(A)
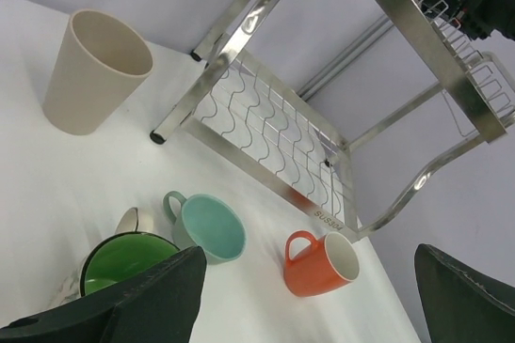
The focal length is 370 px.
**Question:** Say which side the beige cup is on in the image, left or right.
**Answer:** Left.

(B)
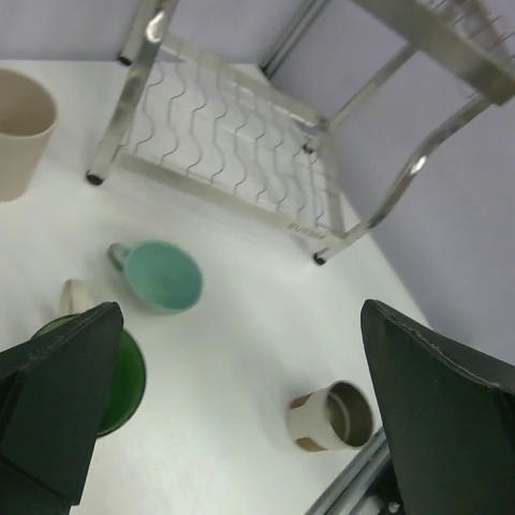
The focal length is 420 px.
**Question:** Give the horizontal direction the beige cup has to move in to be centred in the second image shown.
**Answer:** Right.

